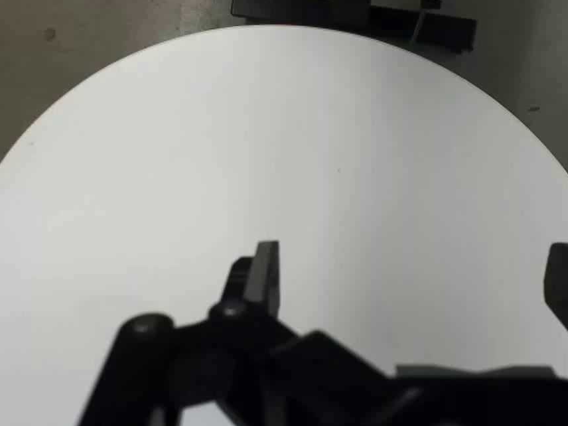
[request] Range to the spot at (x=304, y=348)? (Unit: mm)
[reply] About 96 mm.
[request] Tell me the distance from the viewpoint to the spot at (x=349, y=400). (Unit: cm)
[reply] About 8.2 cm.
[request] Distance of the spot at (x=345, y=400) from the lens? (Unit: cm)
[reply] About 8.2 cm.
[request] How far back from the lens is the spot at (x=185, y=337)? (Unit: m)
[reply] About 0.113 m.
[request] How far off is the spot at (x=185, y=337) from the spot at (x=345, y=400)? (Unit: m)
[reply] About 0.046 m.
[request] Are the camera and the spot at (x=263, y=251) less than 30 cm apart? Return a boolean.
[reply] True
